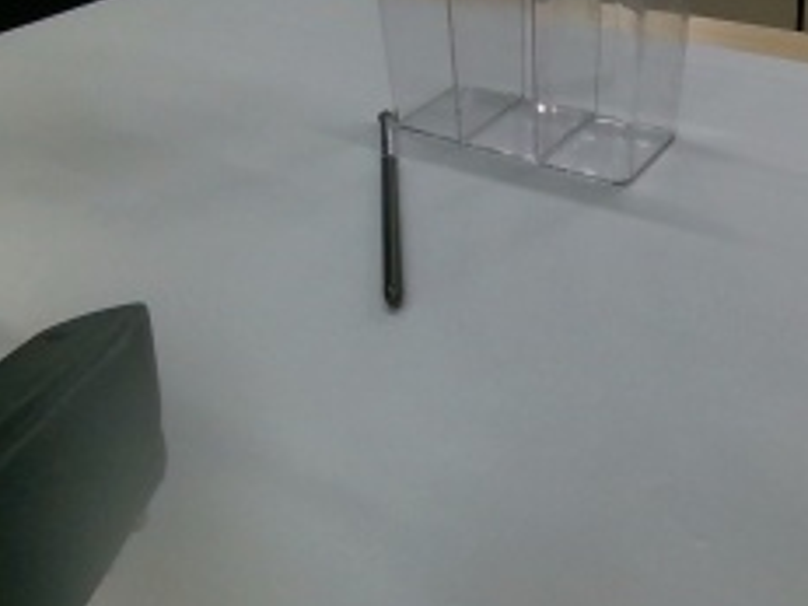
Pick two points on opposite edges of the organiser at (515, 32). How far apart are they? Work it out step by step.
Actual size ≈ 13.1 cm
Endpoints: (384, 26), (685, 40)
Size in the image = √((685 − 384)² + (40 − 26)²) = 301 px
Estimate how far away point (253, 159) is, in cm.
36.2
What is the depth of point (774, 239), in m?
0.281
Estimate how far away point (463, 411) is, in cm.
22.4
